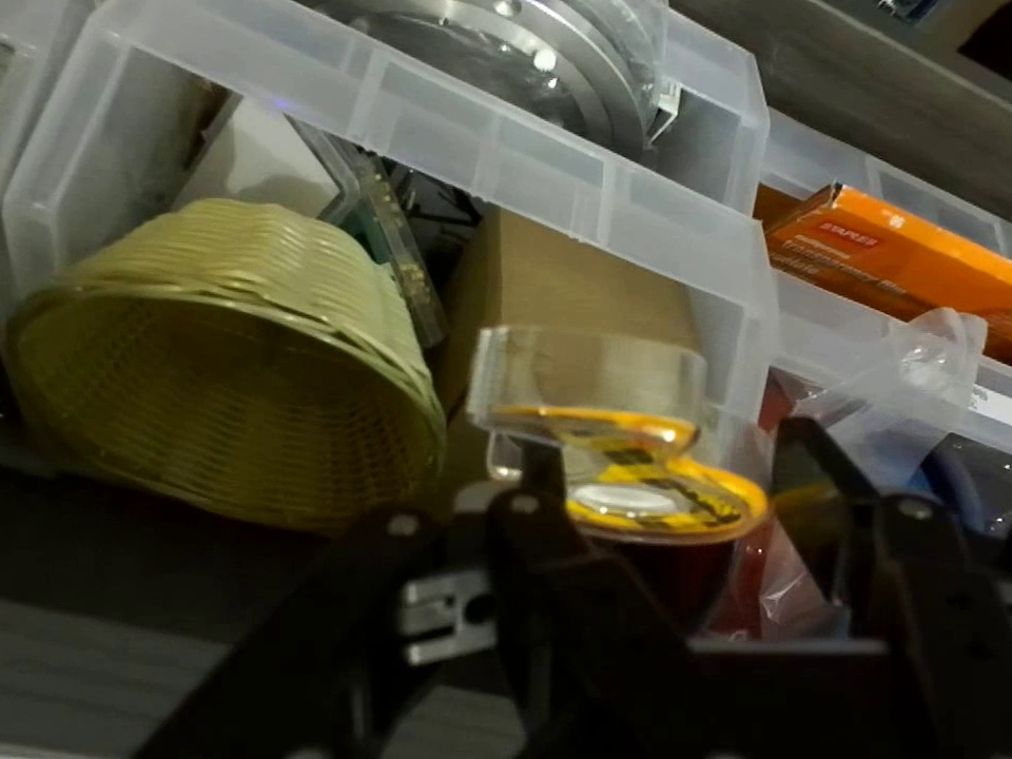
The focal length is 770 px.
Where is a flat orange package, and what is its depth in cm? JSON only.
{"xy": [934, 268], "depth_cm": 44.8}
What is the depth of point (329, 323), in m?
0.235
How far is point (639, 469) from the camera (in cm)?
15.5
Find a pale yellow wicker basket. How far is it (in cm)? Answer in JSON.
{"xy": [228, 359], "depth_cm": 38.8}
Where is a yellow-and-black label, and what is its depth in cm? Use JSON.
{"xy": [660, 500], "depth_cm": 16.4}
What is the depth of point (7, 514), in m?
0.436
